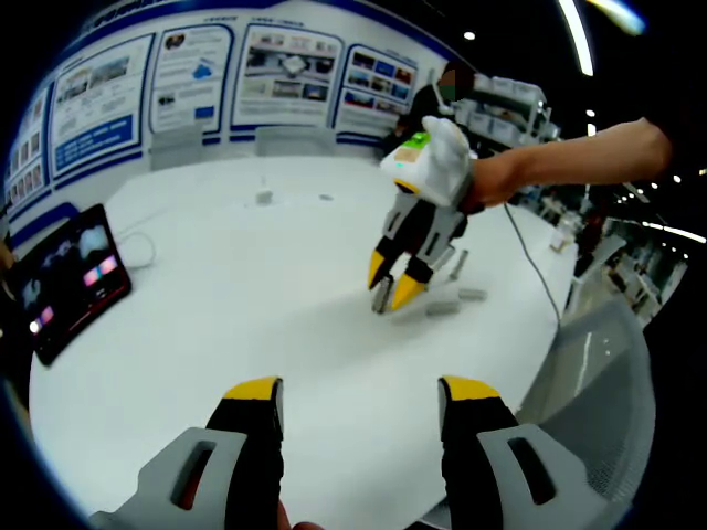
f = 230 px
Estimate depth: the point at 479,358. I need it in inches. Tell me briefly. Close to 10.2 inches.
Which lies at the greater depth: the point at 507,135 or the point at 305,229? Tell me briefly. My answer is the point at 507,135.
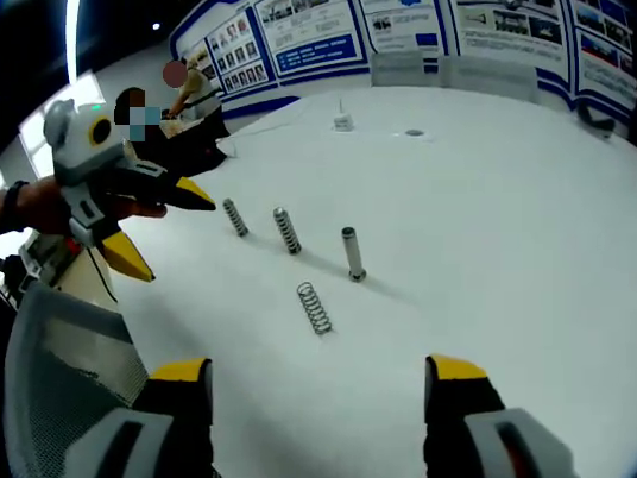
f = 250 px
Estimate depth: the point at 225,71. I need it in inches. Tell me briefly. Close to 112.1 inches.
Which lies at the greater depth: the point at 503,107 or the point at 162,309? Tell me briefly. My answer is the point at 503,107.
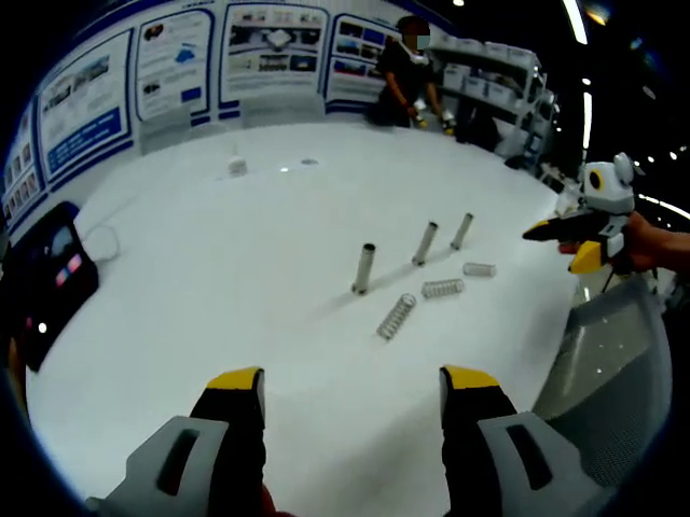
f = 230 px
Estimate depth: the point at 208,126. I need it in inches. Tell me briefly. Close to 57.5 inches.
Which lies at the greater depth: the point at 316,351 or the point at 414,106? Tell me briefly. My answer is the point at 414,106.
